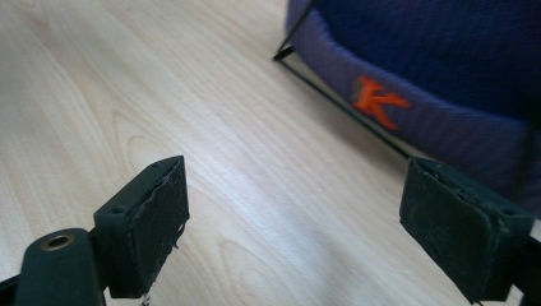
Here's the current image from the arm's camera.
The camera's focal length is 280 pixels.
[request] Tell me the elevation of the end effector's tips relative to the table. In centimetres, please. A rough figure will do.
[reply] 6 cm
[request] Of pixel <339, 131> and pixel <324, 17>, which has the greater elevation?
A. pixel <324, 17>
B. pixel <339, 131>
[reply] A. pixel <324, 17>
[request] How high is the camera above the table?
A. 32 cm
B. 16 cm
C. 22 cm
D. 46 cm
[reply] B. 16 cm
